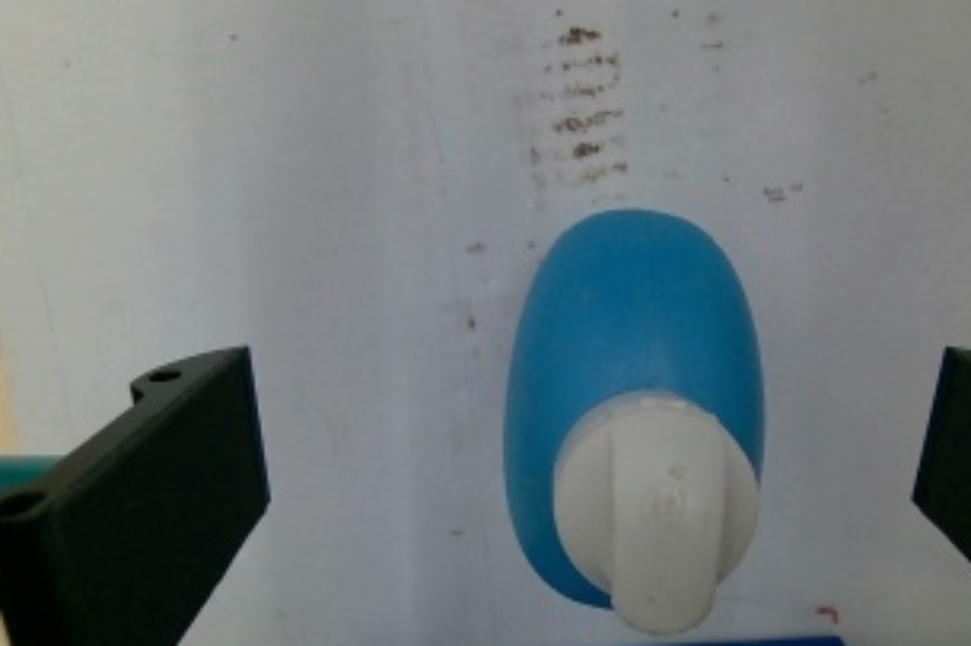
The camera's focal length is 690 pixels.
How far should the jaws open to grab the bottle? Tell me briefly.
A grasp on the bottle requires a jaw opening of about 0.049 metres.

